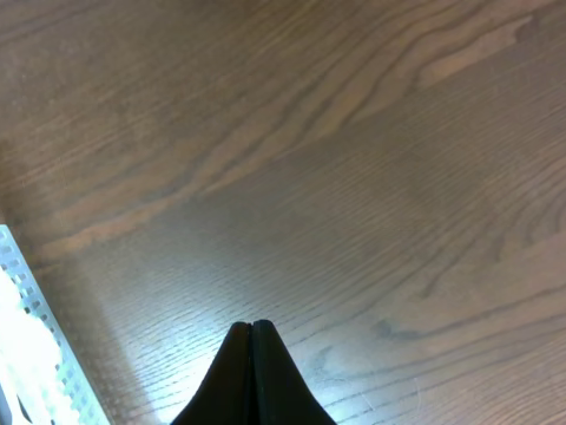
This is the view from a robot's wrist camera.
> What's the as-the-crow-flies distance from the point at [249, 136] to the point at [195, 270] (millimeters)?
133 millimeters
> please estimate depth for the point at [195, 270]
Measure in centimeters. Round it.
35 centimeters
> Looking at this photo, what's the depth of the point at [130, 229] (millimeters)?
338 millimeters
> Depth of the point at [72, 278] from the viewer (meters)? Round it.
0.33 meters
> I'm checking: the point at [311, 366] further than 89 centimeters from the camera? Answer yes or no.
no
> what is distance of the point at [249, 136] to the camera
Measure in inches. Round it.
14 inches
